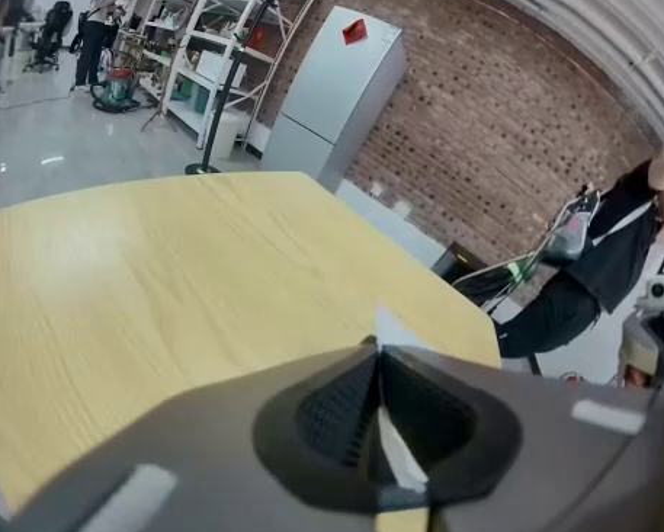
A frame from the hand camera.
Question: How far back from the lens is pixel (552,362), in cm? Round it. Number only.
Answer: 154

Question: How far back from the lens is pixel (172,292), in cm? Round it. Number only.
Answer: 20

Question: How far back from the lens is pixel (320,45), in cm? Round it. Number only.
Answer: 104

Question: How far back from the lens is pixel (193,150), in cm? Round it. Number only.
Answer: 182

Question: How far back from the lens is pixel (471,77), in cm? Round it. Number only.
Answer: 112

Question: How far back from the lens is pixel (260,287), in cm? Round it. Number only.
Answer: 26

